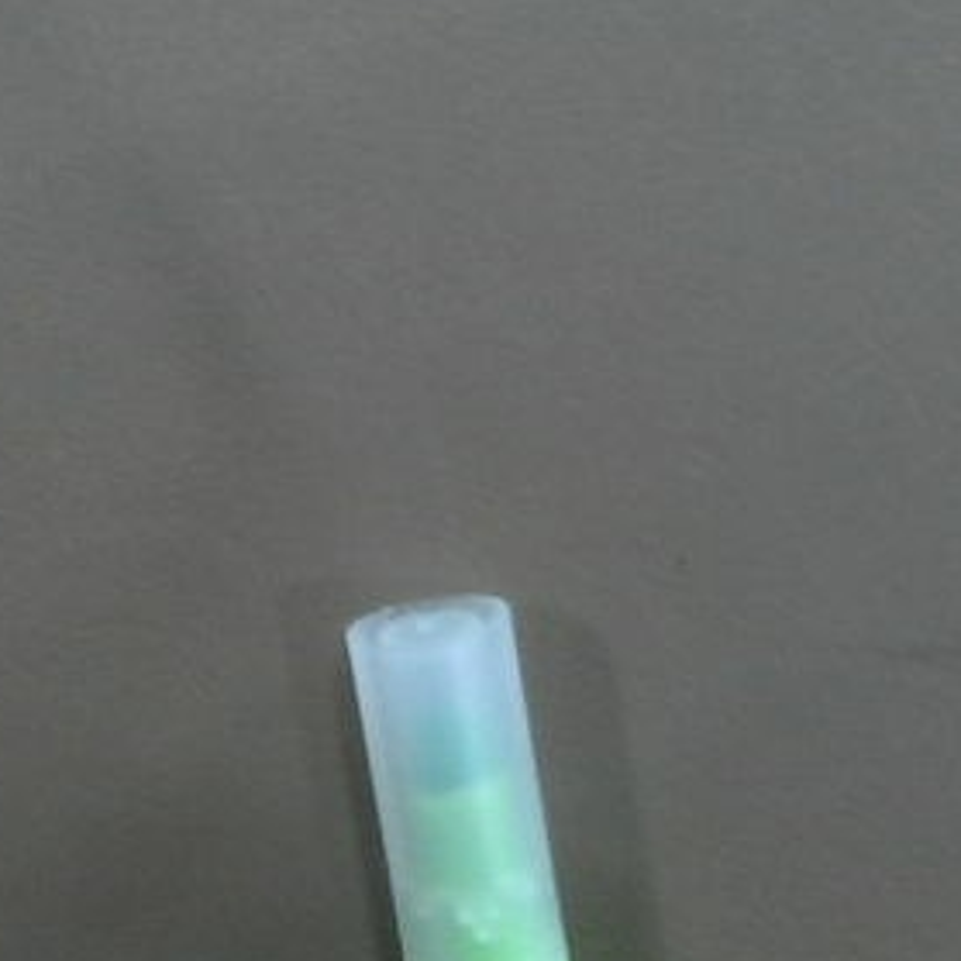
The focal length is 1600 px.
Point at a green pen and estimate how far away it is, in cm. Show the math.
Pixel: (432, 663)
Opposite edges: (393, 891), (549, 865)
Size in the image = sqrt((549 - 393)**2 + (891 - 865)**2) = 158 px
True size ~ 1.5 cm
Distance from the camera = focal length * true size / size in the image = 1600 * 1.5 / 158 = 15.2 cm
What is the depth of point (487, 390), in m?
0.157
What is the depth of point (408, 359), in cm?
15.6
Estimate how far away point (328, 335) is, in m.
0.156
